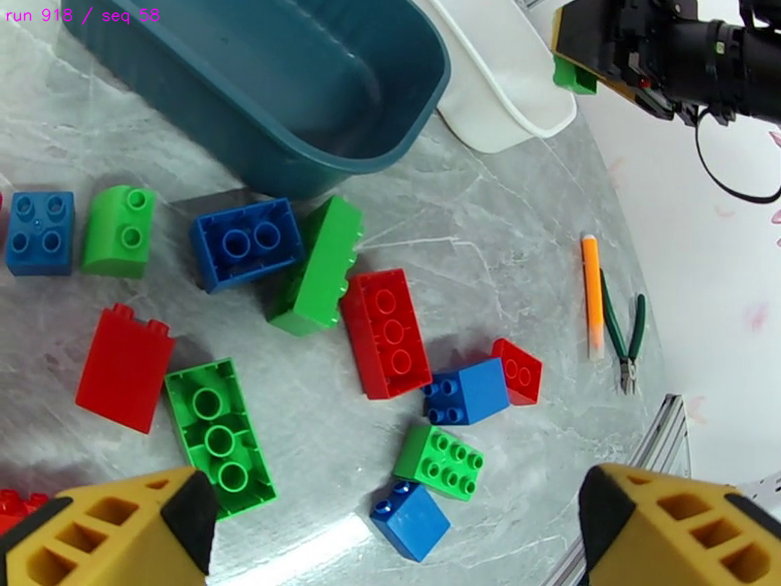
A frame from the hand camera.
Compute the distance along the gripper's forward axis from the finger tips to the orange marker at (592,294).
11.6 inches.
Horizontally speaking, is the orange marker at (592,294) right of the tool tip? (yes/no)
Yes.
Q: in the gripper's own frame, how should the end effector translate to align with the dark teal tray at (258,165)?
2.6 inches to the left, 1.8 inches up.
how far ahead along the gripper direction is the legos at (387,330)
5.3 inches.
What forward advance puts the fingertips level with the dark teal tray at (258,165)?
5.2 inches.
